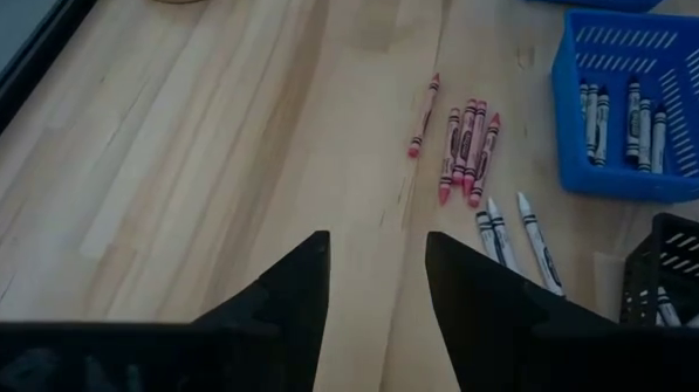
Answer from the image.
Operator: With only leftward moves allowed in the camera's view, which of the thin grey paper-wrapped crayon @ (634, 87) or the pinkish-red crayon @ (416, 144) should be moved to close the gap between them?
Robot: the thin grey paper-wrapped crayon
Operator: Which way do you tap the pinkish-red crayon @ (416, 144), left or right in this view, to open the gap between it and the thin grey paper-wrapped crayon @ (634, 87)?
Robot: left
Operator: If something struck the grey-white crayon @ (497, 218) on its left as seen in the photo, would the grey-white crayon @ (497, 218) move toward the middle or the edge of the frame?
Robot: the edge
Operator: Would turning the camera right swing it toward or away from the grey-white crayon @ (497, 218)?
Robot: toward
